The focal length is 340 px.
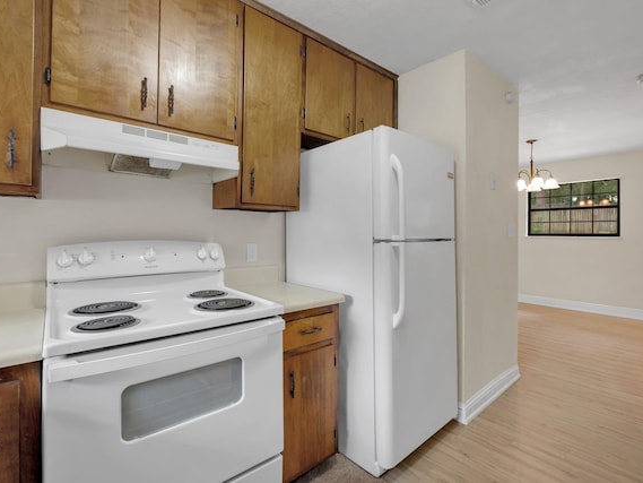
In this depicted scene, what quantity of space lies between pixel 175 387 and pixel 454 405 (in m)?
1.77

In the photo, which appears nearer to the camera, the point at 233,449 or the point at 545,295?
the point at 233,449

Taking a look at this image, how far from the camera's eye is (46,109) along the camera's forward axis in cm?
122

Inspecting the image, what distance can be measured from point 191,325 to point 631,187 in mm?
6327

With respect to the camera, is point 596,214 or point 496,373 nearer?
point 496,373

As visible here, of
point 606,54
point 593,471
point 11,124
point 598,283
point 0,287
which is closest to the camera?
point 11,124

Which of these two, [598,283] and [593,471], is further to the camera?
[598,283]

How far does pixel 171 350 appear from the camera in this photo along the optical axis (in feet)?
3.65

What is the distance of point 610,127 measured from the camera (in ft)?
12.9

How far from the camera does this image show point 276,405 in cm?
144

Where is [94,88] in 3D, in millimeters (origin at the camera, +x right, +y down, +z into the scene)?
(-907, -608, 1333)

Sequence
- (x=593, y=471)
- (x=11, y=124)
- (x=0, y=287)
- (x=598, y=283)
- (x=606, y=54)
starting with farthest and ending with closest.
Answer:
(x=598, y=283), (x=606, y=54), (x=593, y=471), (x=0, y=287), (x=11, y=124)

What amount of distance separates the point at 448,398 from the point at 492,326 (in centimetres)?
79

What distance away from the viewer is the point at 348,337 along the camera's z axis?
74.3 inches

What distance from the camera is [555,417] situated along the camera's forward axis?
2.35m

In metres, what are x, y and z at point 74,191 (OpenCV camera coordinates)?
(-1.16, -0.23, 1.57)

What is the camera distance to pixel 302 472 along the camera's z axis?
166 centimetres

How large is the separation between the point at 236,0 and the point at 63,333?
1.71m

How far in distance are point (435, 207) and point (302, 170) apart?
838 mm

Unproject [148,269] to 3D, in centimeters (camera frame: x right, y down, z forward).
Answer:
(-83, 14, 161)

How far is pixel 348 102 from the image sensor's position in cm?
229

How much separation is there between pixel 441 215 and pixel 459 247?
371 millimetres

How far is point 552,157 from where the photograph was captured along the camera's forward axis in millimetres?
5484
